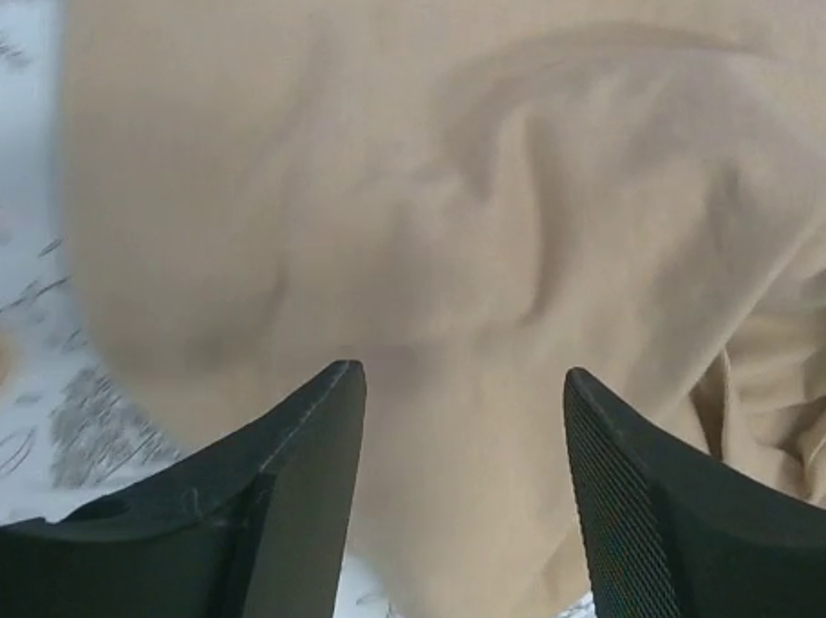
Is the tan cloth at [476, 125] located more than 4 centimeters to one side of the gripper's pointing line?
No.
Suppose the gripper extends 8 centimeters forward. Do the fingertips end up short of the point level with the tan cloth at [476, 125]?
Yes.
